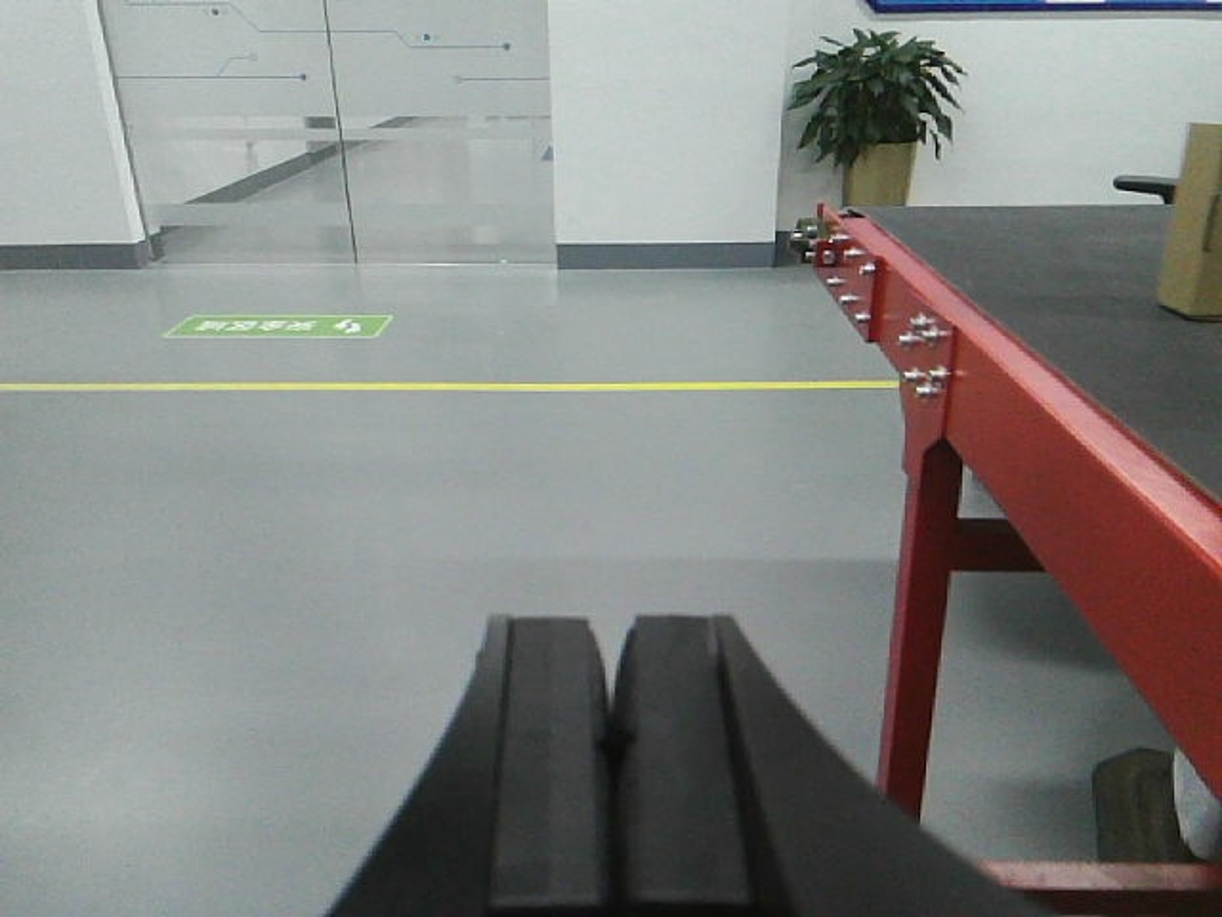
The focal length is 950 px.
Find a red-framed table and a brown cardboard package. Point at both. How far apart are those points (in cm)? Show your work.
Red-framed table: at (995, 383), depth ≈ 74.1 cm
Brown cardboard package: at (1192, 218), depth ≈ 85.5 cm
Offset in the image plane ≈ 26.6 cm
Depth offset = 85.5 − 74.1 = 11.4 cm
Straight-line distance = √(offset in the image plane² + depth offset²) = √(26.6² + 11.4²) = 28.9 cm
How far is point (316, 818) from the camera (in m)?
1.302
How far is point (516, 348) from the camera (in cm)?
311.0
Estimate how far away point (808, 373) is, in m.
2.846
